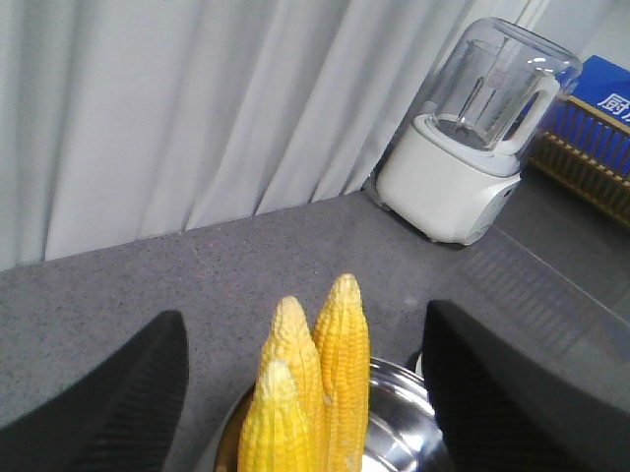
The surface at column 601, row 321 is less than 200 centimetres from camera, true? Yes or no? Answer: Yes.
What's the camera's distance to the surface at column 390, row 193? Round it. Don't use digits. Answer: Eighty-nine centimetres.
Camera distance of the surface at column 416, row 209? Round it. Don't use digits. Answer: Eighty-seven centimetres.
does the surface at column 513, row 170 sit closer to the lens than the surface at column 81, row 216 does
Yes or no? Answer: No.
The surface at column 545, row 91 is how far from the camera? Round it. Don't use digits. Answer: Eighty-two centimetres.
